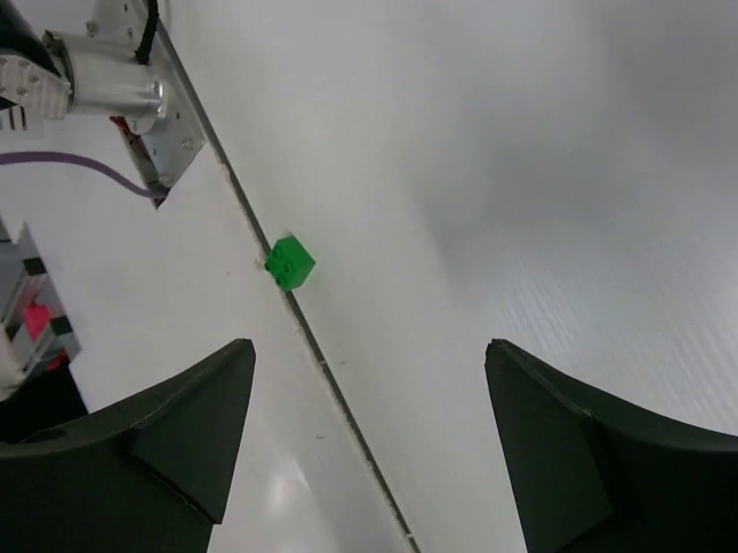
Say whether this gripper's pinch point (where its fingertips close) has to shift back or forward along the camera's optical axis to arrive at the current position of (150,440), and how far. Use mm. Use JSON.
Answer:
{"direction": "back", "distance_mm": 70}

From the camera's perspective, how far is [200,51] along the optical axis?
1.289 feet

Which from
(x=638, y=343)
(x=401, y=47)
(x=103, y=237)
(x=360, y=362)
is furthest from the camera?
(x=103, y=237)

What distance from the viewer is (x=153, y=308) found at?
0.55 m

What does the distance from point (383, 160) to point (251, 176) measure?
0.460 feet

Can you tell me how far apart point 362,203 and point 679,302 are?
0.20 metres

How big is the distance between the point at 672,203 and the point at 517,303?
0.10m

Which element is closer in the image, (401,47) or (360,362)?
(401,47)

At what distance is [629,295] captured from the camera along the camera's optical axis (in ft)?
0.78

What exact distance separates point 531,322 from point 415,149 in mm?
131

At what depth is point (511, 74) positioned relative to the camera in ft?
0.81

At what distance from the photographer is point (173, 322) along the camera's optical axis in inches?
20.64

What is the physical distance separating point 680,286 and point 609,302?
3.4cm

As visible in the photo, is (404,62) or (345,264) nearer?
(404,62)

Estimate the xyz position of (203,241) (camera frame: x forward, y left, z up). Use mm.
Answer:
(450, 173, 41)

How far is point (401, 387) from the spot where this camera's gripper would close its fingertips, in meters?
0.21

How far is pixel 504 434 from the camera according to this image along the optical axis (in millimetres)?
131

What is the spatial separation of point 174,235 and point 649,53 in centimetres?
43.8

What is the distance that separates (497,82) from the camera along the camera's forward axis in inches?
9.95

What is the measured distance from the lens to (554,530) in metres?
0.10

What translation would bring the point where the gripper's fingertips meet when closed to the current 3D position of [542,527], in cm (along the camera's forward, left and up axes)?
(-4.7, -4.0, -3.4)

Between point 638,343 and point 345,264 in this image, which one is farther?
point 345,264

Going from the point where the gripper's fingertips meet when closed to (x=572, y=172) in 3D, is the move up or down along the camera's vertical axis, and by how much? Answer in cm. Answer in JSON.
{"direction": "up", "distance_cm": 8.0}

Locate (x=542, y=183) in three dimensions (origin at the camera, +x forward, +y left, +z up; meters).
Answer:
(0.251, -0.092, 0.055)

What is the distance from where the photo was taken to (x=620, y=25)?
21.3 cm

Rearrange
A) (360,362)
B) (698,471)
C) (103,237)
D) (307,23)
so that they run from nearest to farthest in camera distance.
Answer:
(698,471)
(307,23)
(360,362)
(103,237)

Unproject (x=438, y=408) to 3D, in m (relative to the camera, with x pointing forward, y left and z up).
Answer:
(0.332, -0.045, -0.092)
